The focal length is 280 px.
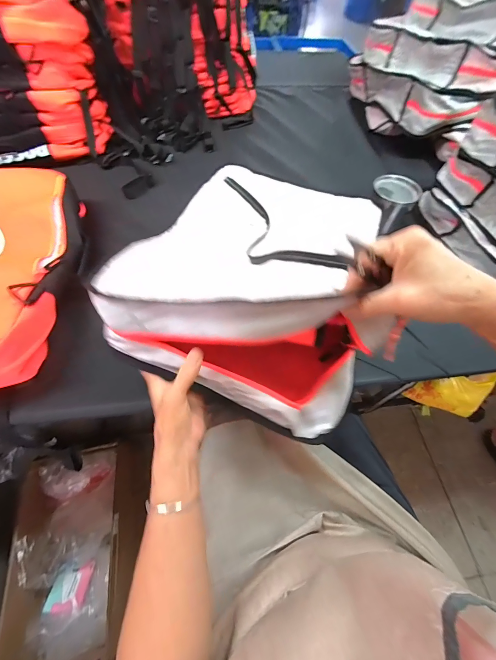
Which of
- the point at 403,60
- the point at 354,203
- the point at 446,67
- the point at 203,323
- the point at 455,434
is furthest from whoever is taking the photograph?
the point at 455,434

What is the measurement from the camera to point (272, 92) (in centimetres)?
104.8

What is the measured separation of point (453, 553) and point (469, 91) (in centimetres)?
145.7

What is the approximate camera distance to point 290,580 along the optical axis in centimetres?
33.0

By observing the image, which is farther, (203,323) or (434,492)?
(434,492)

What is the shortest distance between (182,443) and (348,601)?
206 mm

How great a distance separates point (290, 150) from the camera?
2.862 feet

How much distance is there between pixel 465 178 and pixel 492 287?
0.61 metres

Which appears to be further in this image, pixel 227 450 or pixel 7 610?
pixel 7 610

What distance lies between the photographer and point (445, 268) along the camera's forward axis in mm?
223

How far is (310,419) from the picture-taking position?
37.1 cm

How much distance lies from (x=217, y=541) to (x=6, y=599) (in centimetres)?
63.3

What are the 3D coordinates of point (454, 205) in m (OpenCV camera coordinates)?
(0.471, -0.284, 0.633)

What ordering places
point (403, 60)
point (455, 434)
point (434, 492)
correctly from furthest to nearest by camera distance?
1. point (455, 434)
2. point (434, 492)
3. point (403, 60)

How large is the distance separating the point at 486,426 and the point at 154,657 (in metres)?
1.39

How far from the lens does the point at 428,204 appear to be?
0.68m

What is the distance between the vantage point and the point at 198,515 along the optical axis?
0.31 m

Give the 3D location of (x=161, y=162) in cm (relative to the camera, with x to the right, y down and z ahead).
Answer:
(-25.2, -48.5, 80.4)

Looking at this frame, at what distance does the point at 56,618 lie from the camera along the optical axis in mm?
700

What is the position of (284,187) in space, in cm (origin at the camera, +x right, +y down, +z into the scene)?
(7.9, -30.8, 59.9)

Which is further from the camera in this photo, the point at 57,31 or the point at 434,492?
the point at 434,492

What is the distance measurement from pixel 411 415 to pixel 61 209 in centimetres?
139.6

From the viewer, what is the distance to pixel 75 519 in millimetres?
821
